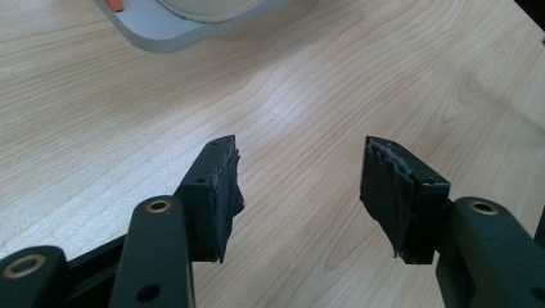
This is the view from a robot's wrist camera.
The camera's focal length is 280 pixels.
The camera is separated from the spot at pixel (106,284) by 6.2cm.
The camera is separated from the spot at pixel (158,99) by 17.3cm.
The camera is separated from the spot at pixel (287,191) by 17.9cm.
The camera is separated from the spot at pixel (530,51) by 39.7cm.
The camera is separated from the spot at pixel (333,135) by 21.0cm.
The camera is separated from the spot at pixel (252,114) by 19.2cm.
